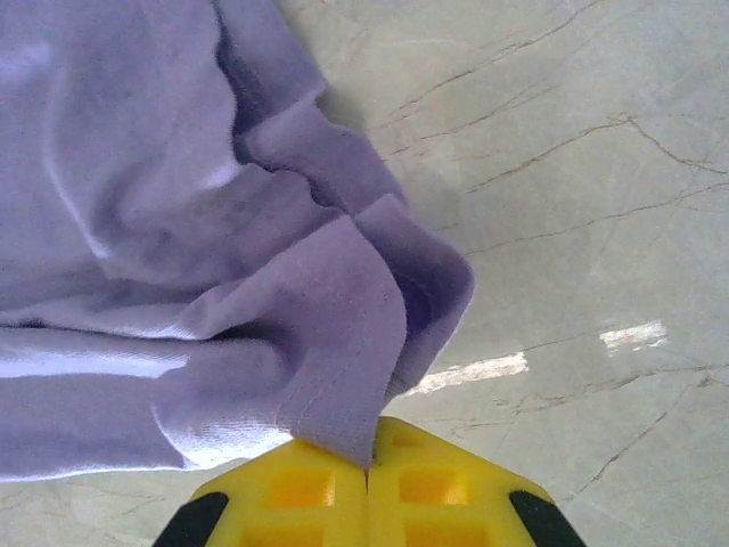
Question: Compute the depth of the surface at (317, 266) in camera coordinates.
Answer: approximately 116 millimeters

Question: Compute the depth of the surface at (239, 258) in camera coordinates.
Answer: approximately 133 millimeters

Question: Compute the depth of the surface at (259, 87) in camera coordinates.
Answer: approximately 118 millimeters

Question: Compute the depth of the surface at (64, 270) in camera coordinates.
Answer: approximately 151 millimeters

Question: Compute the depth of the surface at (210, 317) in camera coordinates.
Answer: approximately 129 millimeters

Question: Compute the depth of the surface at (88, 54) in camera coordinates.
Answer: approximately 124 millimeters

